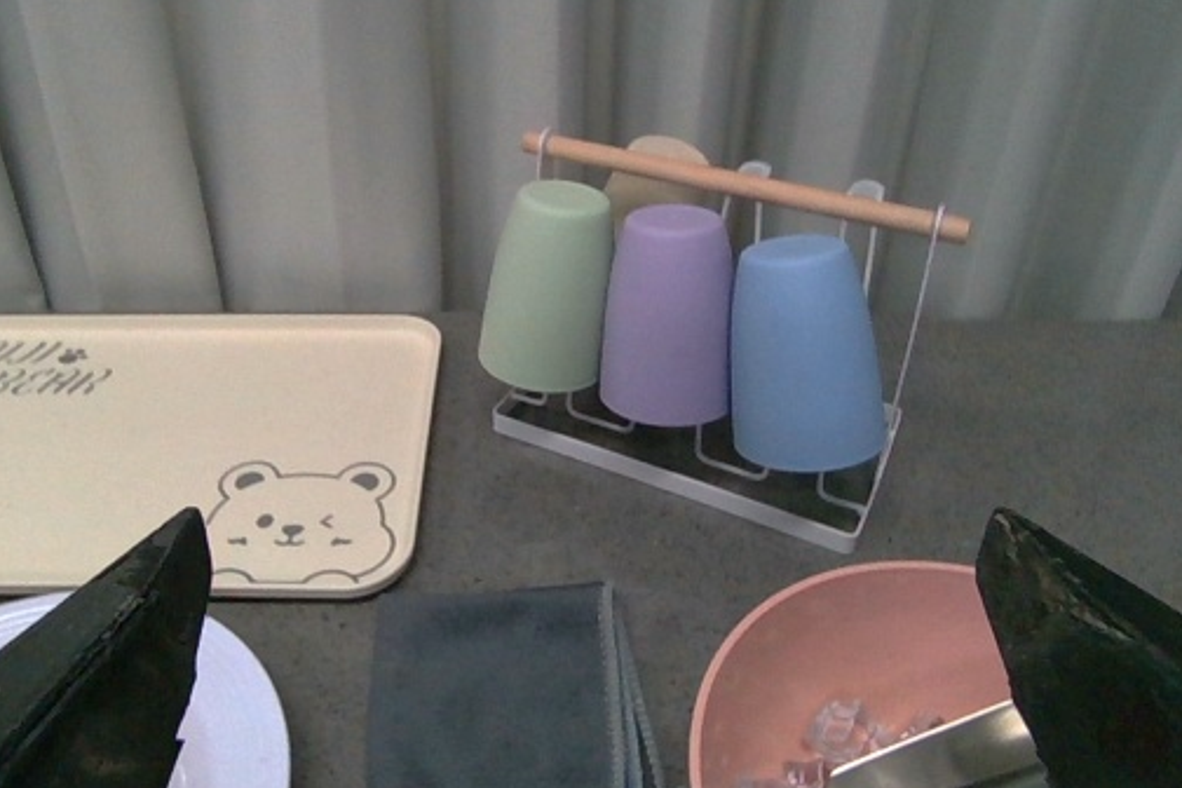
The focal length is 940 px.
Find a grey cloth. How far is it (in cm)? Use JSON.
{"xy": [510, 739], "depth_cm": 40.6}
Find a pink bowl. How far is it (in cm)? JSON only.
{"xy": [885, 634], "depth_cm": 37.5}
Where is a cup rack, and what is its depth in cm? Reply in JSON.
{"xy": [822, 510], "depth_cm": 52.8}
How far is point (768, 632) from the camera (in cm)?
35.2
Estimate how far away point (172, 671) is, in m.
0.090
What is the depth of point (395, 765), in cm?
39.8
